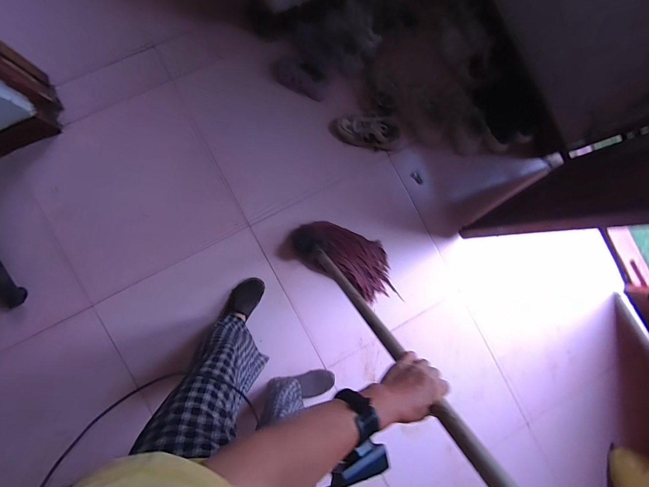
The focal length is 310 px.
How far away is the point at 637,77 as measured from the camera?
2.962ft

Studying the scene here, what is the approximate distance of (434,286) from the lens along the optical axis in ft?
3.886

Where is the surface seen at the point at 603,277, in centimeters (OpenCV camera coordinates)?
(109.2, 13.3, 122.1)

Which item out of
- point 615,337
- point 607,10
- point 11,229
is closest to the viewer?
point 607,10

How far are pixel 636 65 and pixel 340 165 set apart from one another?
0.929m

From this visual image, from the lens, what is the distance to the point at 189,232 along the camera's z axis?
1.239 m

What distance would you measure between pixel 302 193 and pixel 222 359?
76.5 centimetres

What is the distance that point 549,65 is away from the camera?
3.451 ft

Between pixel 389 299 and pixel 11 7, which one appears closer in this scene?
pixel 389 299

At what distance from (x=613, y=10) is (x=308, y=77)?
919 millimetres

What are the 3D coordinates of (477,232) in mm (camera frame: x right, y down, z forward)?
(522, -36, 1066)

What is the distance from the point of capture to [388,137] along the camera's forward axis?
1170 mm

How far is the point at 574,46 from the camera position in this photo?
3.286 ft

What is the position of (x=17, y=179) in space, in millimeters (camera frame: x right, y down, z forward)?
(-1019, -212, 1035)

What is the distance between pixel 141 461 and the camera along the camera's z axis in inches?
8.24

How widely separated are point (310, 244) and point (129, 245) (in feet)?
2.270

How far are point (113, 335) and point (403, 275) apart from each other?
3.470 ft

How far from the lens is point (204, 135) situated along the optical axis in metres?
1.164

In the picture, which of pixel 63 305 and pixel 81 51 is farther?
pixel 81 51

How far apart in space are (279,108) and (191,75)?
344mm

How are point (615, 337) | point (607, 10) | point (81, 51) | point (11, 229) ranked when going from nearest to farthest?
point (607, 10), point (11, 229), point (615, 337), point (81, 51)

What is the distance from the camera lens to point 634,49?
0.880 metres
